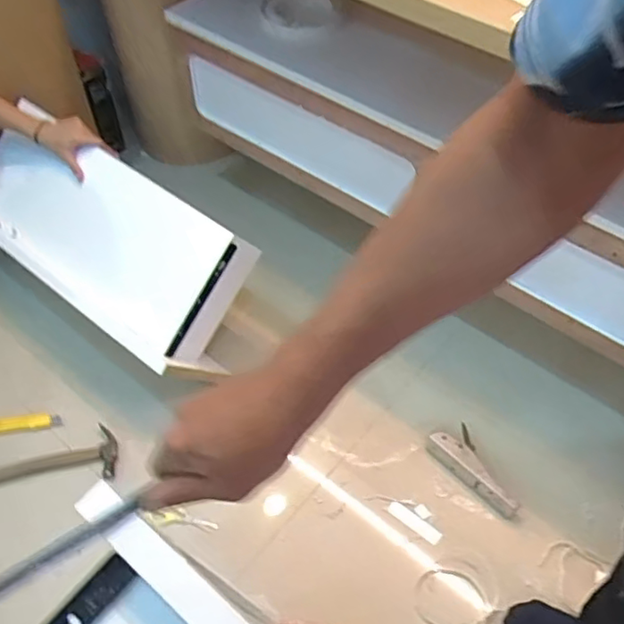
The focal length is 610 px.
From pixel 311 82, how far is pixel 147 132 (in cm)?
73.1

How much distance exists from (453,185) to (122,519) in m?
0.29

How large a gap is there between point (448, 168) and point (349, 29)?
1010 millimetres

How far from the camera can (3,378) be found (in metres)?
1.23

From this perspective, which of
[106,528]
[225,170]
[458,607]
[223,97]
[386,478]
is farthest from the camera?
[225,170]

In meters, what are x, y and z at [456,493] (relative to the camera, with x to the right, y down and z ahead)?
(0.277, 0.347, 1.135)

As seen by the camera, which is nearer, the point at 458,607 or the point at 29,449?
the point at 458,607

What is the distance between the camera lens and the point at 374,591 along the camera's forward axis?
102.3 cm

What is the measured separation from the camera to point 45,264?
1.22 meters

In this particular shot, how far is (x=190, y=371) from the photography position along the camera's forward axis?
3.666 ft

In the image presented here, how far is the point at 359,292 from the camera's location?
14.01 inches

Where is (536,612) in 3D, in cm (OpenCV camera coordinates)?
(38.1, 50.9, 99.0)

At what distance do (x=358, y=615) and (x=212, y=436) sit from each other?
0.76 m

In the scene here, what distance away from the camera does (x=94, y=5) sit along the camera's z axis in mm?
1440

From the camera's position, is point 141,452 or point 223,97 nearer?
point 141,452

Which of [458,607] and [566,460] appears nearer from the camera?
[458,607]

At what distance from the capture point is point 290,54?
1.20m

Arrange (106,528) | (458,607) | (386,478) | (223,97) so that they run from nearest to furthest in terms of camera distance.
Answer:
(106,528) → (458,607) → (386,478) → (223,97)

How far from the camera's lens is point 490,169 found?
0.32 meters

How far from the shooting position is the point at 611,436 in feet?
3.80

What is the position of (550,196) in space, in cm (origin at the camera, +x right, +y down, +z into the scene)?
(12.7, -6.1, 32.6)

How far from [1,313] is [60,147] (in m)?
0.37

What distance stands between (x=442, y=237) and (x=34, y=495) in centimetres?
106.2
